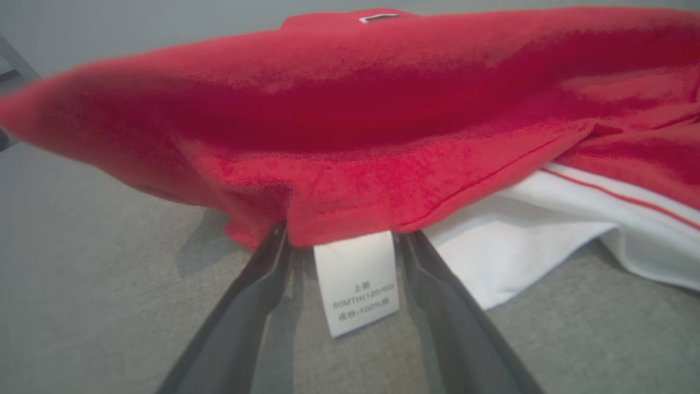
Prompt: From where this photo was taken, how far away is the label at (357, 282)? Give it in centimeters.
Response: 8.8

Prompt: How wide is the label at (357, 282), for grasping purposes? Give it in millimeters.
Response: 25

